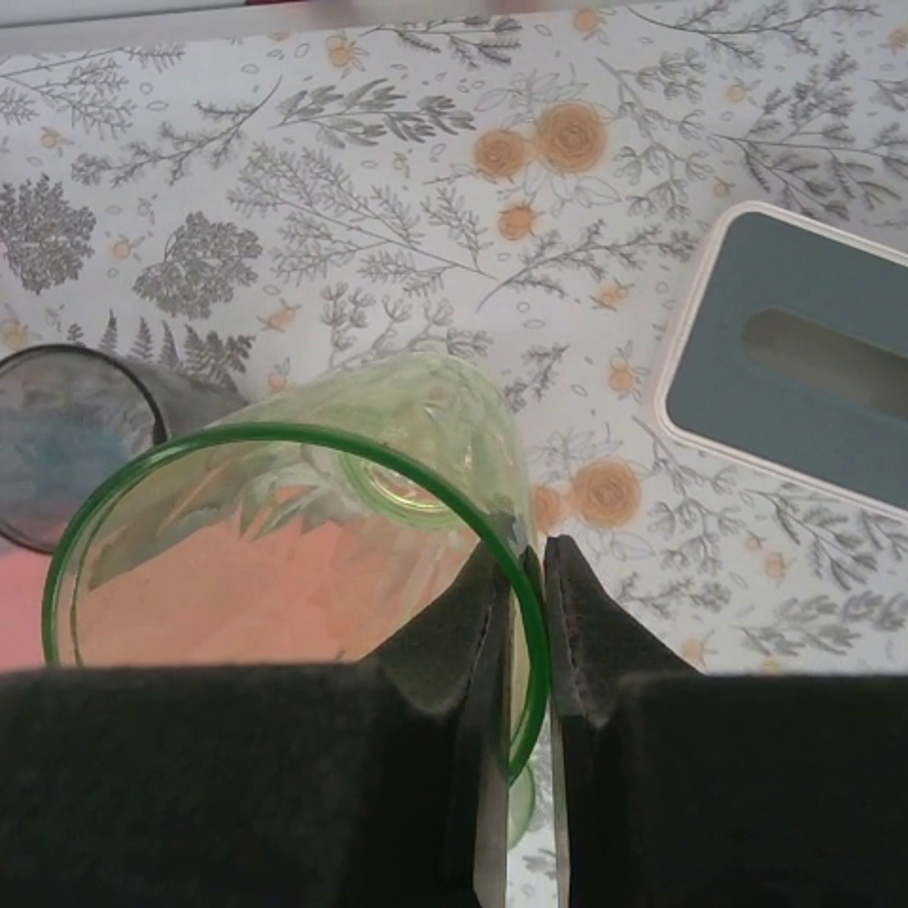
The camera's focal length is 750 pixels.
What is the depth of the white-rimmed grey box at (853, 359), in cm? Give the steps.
Real size ≈ 12.2 cm
Edge pixels: (810, 483), (892, 251)
Apparent size = √((892 − 810)² + (483 − 251)²) = 246 px
Depth = focal length × real size ÷ apparent size = 750 × 12.2 ÷ 246 = 37.2 cm
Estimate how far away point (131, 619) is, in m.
0.140
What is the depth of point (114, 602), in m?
0.136
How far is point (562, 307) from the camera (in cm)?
42.3
